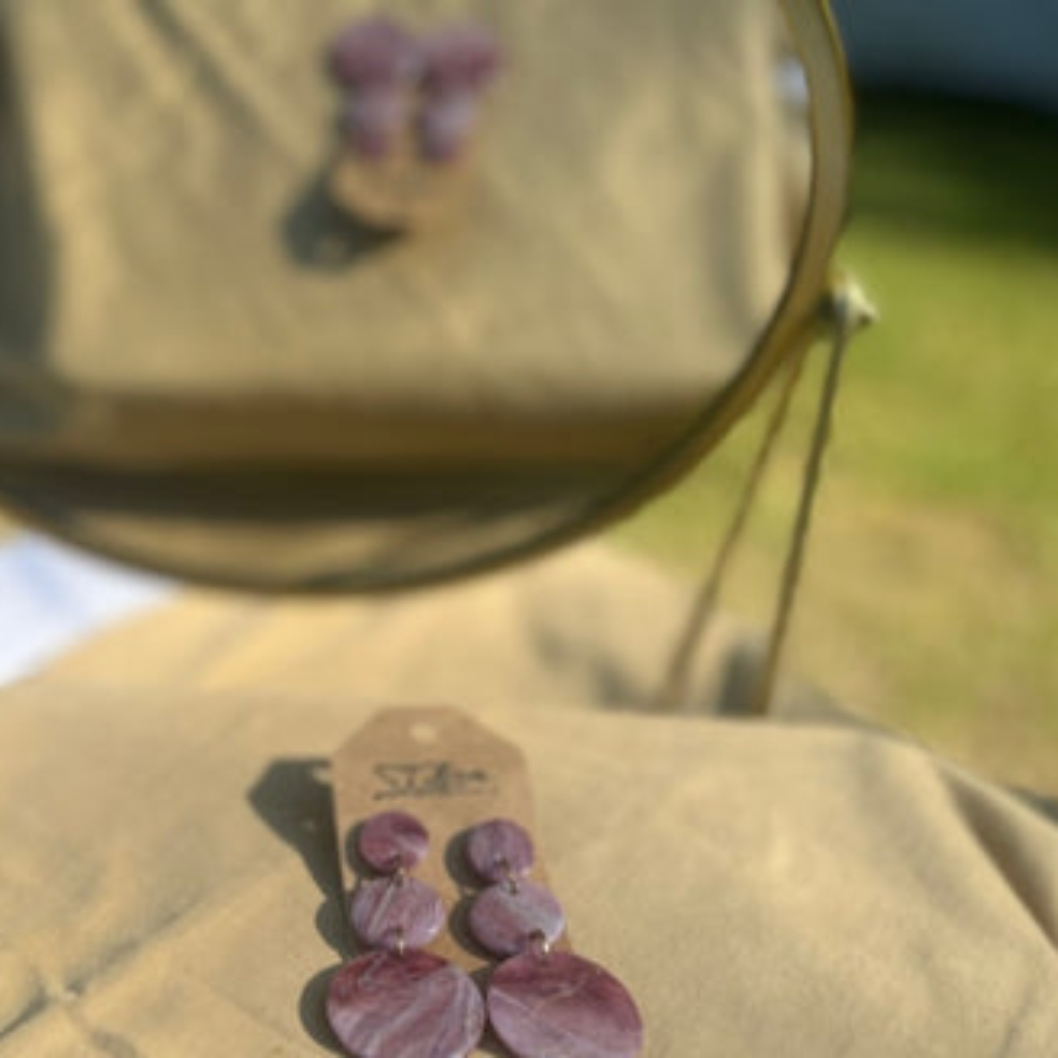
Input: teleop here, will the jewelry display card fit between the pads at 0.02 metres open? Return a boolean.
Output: False
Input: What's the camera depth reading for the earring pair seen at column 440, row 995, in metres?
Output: 0.477 metres
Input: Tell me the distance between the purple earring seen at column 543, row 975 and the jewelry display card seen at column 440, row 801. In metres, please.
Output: 0.055 metres
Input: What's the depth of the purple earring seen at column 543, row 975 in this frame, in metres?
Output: 0.479 metres
